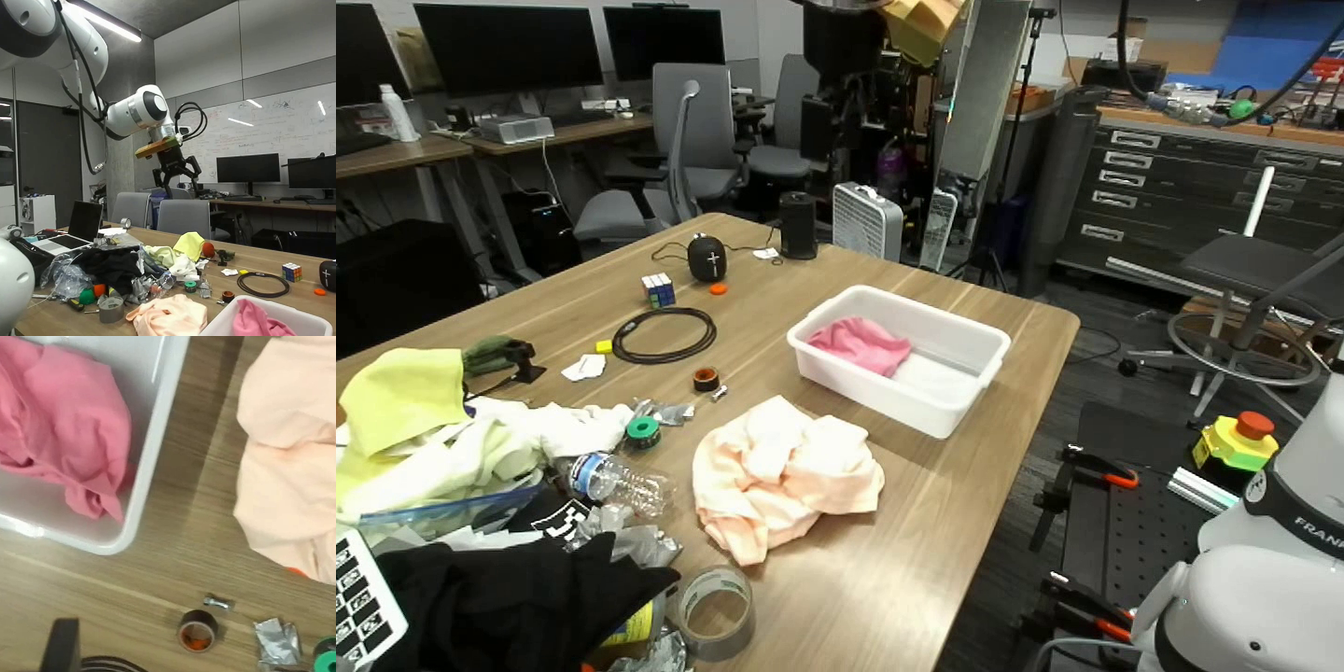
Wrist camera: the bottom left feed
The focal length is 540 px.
Verify: width of the tape roll at [197, 630] > 3 cm?
A: Yes
B: No
Answer: A
Could you estimate how far the tape roll at [197, 630] is from the camera?
A: 12.5 cm
B: 22.0 cm
C: 68.2 cm
D: 38.7 cm
Answer: C
